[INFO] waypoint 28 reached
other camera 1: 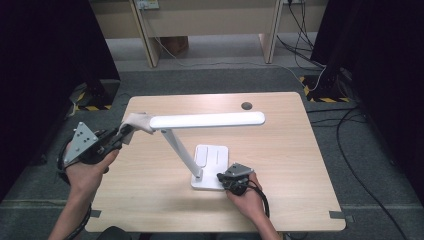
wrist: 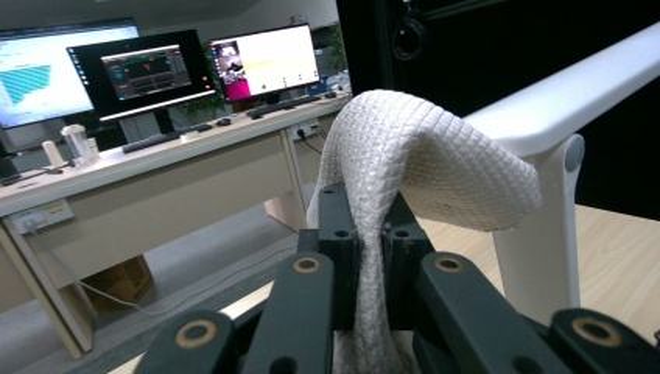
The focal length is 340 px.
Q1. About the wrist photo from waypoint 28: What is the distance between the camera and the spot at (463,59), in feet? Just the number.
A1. 4.6

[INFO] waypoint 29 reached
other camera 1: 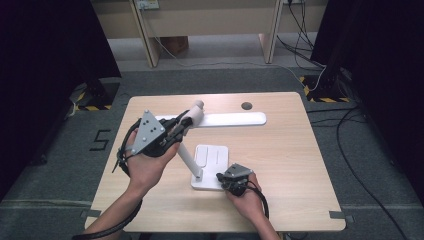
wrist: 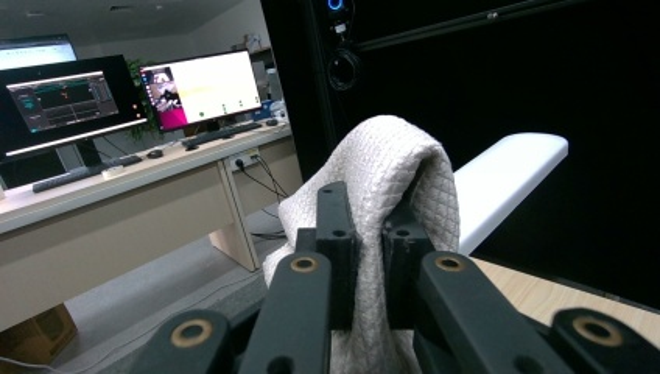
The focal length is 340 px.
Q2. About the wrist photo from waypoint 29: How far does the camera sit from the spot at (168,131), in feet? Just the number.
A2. 6.2

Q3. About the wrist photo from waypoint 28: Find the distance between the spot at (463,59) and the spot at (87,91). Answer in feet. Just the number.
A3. 5.7

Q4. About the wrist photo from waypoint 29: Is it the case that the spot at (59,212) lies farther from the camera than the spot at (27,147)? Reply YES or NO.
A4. NO

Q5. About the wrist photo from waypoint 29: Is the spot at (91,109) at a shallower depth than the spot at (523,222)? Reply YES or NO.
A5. NO

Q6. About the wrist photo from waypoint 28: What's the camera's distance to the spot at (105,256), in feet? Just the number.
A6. 4.8

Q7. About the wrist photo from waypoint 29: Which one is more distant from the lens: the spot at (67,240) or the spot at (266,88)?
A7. spot at (266,88)

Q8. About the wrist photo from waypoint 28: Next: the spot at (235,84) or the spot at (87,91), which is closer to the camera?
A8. spot at (87,91)

